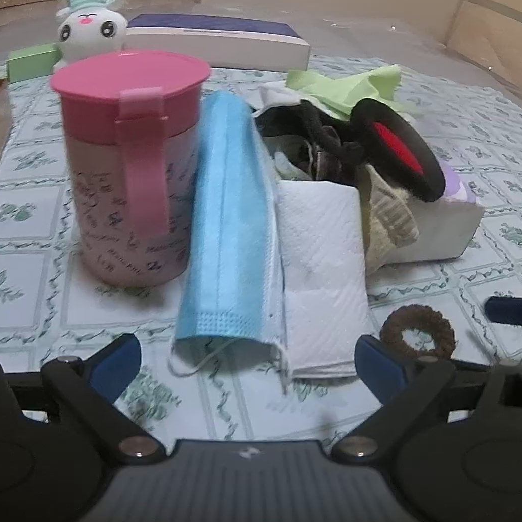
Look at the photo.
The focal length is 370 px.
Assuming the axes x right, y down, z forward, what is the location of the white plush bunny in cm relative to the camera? (-24.9, -35.1, 48.1)
